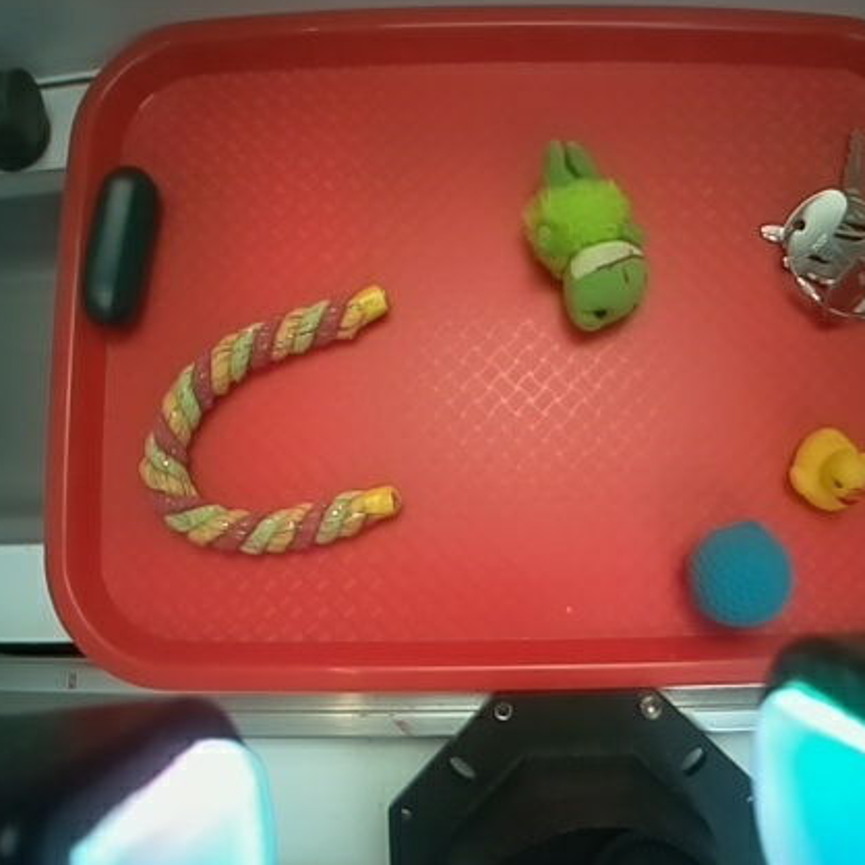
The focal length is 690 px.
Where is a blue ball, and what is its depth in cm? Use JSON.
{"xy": [741, 576], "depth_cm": 27.0}
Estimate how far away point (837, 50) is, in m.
0.308
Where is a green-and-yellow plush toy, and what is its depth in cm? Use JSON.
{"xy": [588, 239], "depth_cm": 27.3}
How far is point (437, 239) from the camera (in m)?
0.303
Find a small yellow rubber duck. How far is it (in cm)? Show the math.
Position in the image: (832, 470)
Edge pixels: (796, 449), (861, 492)
Apparent size = sqrt((861 - 796)^2 + (492 - 449)^2) = 78 px
Actual size ≈ 3.2 cm
Distance = focal length * actual size / apparent size = 690 * 3.2 / 78 = 28.3 cm
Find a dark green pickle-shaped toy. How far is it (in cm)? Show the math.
Position in the image: (123, 243)
Edge pixels: (87, 241), (153, 252)
Apparent size = sqrt((153 - 87)^2 + (252 - 241)^2) = 67 px
Actual size ≈ 2.7 cm
Distance = focal length * actual size / apparent size = 690 * 2.7 / 67 = 27.8 cm
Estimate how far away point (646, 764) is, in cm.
26.8
